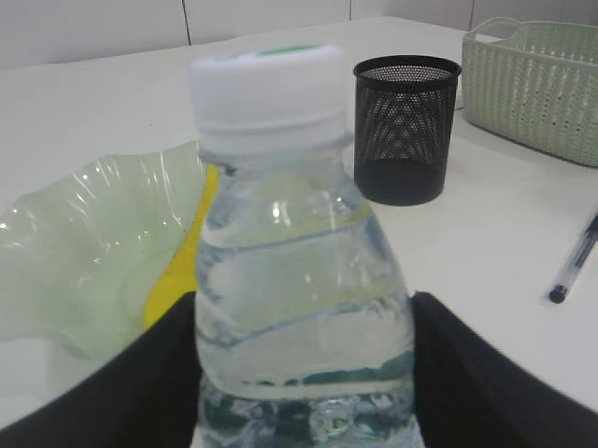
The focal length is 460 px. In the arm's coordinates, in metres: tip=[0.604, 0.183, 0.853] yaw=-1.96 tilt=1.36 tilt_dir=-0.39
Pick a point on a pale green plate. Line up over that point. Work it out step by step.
Pale green plate: at (83, 244)
Going straight down, the gripper lands: below the image
Gap right in the image ≈ -0.149 m
Gap up in the image ≈ 0.164 m
Image right, in the arm's axes = (cos(yaw), sin(yaw)) = (cos(-1.96), sin(-1.96)) = (-0.379, -0.925)
Image up, in the arm's axes = (-sin(yaw), cos(yaw)) = (0.925, -0.379)
Move = gap right × image right + gap up × image up = -0.149 × (-0.379, -0.925) + 0.164 × (0.925, -0.379) = (0.208, 0.076) m
New position = tip + move = (0.604, 0.183) + (0.208, 0.076) = (0.812, 0.259) m
Distance to move = √(0.208² + 0.076²) = 0.221 m
Lined up before the move (within 0.02 m)? 0.221 ≥ 0.02, so no
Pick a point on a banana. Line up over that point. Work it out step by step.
Banana: at (172, 279)
Going straight down, the gripper lands: below the image
Gap right in the image ≈ -0.073 m
Gap up in the image ≈ 0.107 m
Image right, in the arm's axes = (cos(yaw), sin(yaw)) = (cos(-1.96), sin(-1.96)) = (-0.379, -0.925)
Image up, in the arm's axes = (-sin(yaw), cos(yaw)) = (0.925, -0.379)
Move = gap right × image right + gap up × image up = -0.073 × (-0.379, -0.925) + 0.107 × (0.925, -0.379) = (0.127, 0.027) m
New position = tip + move = (0.604, 0.183) + (0.127, 0.027) = (0.731, 0.210) m
Distance to move = √(0.127² + 0.027²) = 0.130 m
Lined up before the move (within 0.02 m)? 0.130 ≥ 0.02, so no
